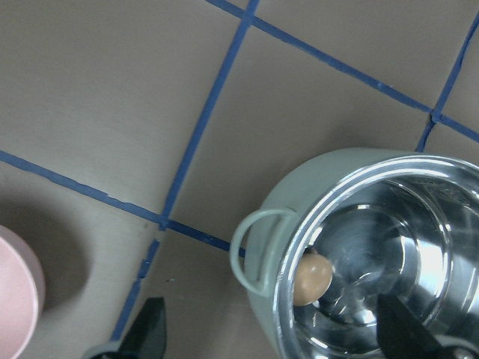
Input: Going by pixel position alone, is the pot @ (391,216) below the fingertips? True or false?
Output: False.
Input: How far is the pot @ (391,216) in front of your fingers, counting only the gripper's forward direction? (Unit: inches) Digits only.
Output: 8.3
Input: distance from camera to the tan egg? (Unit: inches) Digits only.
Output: 12.8
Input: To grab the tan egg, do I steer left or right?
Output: right
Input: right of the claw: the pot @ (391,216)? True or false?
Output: True.
